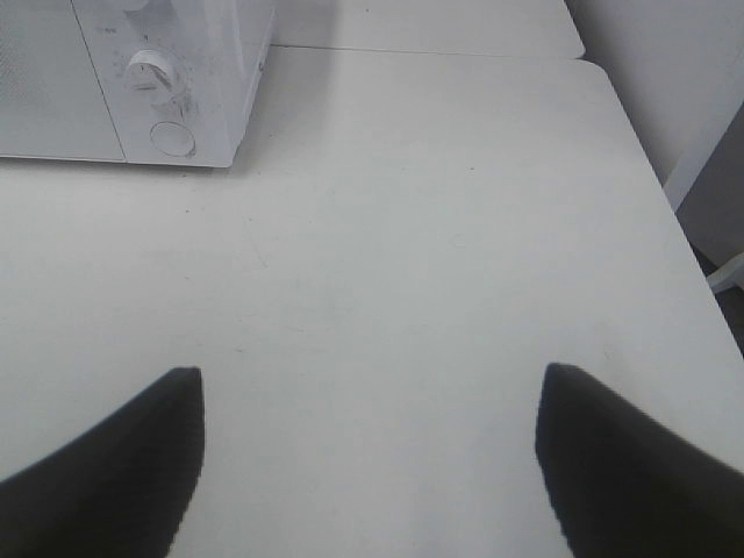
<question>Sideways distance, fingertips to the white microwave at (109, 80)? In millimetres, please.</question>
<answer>196 millimetres to the left</answer>
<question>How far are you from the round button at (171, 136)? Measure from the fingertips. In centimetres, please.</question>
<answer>43.3 centimetres</answer>
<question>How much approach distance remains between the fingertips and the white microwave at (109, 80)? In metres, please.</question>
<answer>0.379 metres</answer>
